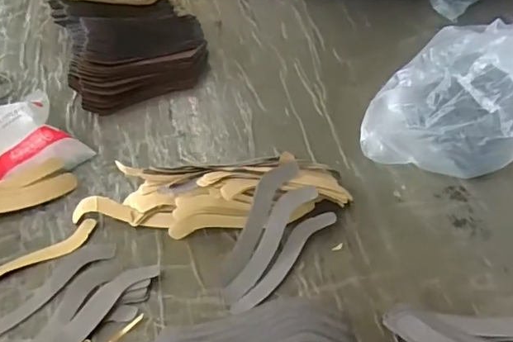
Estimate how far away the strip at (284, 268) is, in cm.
50.2
